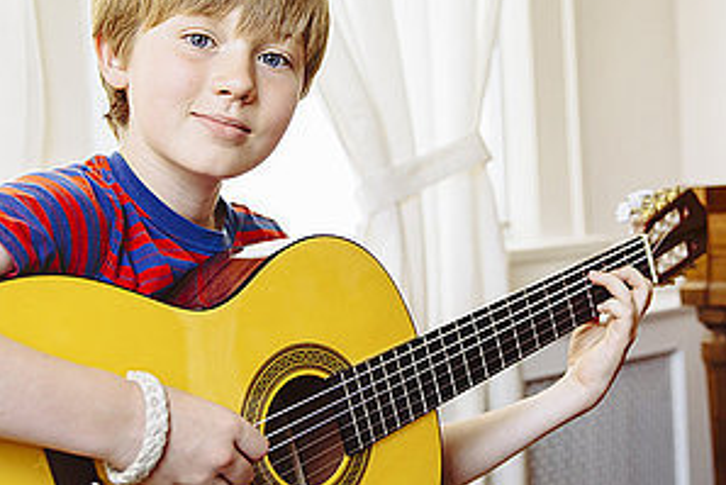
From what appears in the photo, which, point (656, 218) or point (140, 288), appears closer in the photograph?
point (140, 288)

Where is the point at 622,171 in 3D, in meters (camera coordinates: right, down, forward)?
(0.58, -0.16, 2.64)

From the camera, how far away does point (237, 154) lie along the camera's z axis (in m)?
1.07

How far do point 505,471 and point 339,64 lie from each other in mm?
740

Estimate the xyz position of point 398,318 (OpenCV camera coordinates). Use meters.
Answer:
(0.03, 0.07, 1.17)

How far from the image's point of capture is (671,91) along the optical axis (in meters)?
2.76

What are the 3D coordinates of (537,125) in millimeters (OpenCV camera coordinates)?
(360, -242, 2443)

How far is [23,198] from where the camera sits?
0.95m

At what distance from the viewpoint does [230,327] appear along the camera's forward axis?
1016 millimetres

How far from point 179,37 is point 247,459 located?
14.8 inches

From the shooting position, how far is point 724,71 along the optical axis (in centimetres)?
269

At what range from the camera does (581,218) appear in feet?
8.25

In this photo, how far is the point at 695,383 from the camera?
239cm

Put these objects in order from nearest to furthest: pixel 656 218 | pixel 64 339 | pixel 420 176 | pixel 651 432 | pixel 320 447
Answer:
pixel 64 339 → pixel 320 447 → pixel 656 218 → pixel 420 176 → pixel 651 432

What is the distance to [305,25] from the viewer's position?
3.67 ft

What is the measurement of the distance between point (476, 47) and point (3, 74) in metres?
0.86

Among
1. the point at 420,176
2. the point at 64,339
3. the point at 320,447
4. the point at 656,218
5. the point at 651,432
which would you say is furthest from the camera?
the point at 651,432

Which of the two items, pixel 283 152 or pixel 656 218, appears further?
pixel 283 152

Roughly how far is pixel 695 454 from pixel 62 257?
68.3 inches

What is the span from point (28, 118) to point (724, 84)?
1716mm

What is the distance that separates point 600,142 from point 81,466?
1.88 m

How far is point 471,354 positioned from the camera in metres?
1.19
